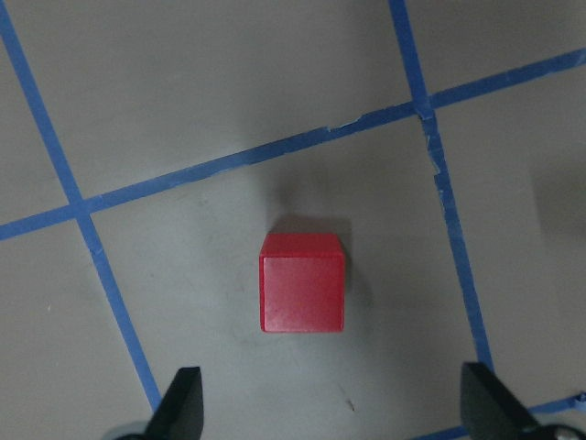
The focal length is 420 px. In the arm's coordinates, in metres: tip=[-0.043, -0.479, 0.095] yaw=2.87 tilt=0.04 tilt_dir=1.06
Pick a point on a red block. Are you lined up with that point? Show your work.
Red block: at (302, 265)
Where the gripper would land: (319, 300)
Gap right in the image ≈ -0.010 m
Gap up in the image ≈ 0.021 m
Image right, in the arm's axes = (cos(yaw), sin(yaw)) = (cos(2.87), sin(2.87)) = (-0.963, 0.268)
Image up, in the arm's axes = (-sin(yaw), cos(yaw)) = (-0.268, -0.963)
Move = gap right × image right + gap up × image up = -0.010 × (-0.963, 0.268) + 0.021 × (-0.268, -0.963) = (0.004, -0.023) m
Goal = tip + move = (-0.043, -0.479) + (0.004, -0.023) = (-0.039, -0.502) m
Length of the move = √(0.004² + (-0.023)²) = 0.023 m
Lined up (within 0.02 m)? 0.023 ≥ 0.02, so no
